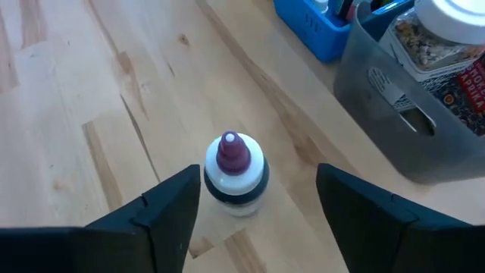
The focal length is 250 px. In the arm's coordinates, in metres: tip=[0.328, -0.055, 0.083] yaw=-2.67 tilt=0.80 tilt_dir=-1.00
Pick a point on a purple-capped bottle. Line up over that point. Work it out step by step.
Purple-capped bottle: pixel (236, 170)
Going straight down, the gripper lands at: (264, 179)
Error right in the picture ~ -0.011 m
Error up in the picture ~ 0.002 m
Picture right, in the arm's axes = (cos(yaw), sin(yaw)) = (cos(-2.67), sin(-2.67)) = (-0.891, -0.454)
Picture up, in the arm's axes = (-sin(yaw), cos(yaw)) = (0.454, -0.891)
Move = error right * picture right + error up * picture up = -0.011 * (-0.891, -0.454) + 0.002 * (0.454, -0.891) = (0.011, 0.003) m
Goal = tip + move = (0.328, -0.055) + (0.011, 0.003) = (0.339, -0.052) m
Distance to move = sqrt(0.011**2 + 0.003**2) = 0.011 m
Lined up before moving (within 0.02 m)? 0.011 < 0.02, so yes
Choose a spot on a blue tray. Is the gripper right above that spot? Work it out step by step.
Blue tray: pixel (320, 29)
Going straight down, the gripper lands at: (264, 179)
Error right in the picture ~ 0.053 m
Error up in the picture ~ 0.142 m
Picture right, in the arm's axes = (cos(yaw), sin(yaw)) = (cos(-2.67), sin(-2.67)) = (-0.891, -0.454)
Picture up, in the arm's axes = (-sin(yaw), cos(yaw)) = (0.454, -0.891)
Move = error right * picture right + error up * picture up = 0.053 * (-0.891, -0.454) + 0.142 * (0.454, -0.891) = (0.017, -0.151) m
Goal = tip + move = (0.328, -0.055) + (0.017, -0.151) = (0.345, -0.206) m
Distance to move = sqrt(0.017**2 + (-0.151)**2) = 0.152 m
Lined up (within 0.02 m)? 0.152 >= 0.02, so no
